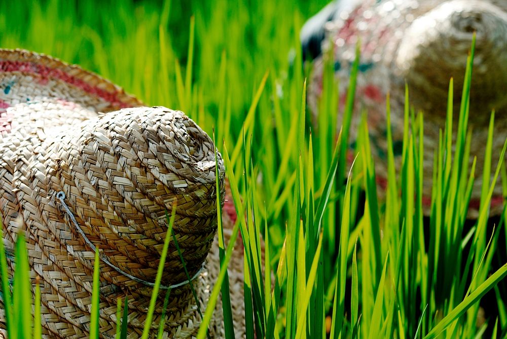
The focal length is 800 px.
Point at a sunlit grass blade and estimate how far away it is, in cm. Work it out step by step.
Pixel: (249, 117)
Edges: (232, 162), (266, 70)
Span in pixels = √((266 − 232)² + (162 − 70)²) = 98 px
Real span ≈ 9.8 cm
Distance from the camera = focal length × real span ÷ span in pixels = 800 × 9.8 ÷ 98 = 80.0 cm
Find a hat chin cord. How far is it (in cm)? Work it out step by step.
Pixel: (108, 262)
Edges: (56, 196), (176, 288)
Span in pixels = √((176 − 56)² + (288 − 196)²) = 151 px
Real span ≈ 11.6 cm
Distance from the camera = focal length × real span ÷ span in pixels = 800 × 11.6 ÷ 151 = 61.5 cm
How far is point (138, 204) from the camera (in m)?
0.610
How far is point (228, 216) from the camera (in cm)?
82.6
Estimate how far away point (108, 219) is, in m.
0.612
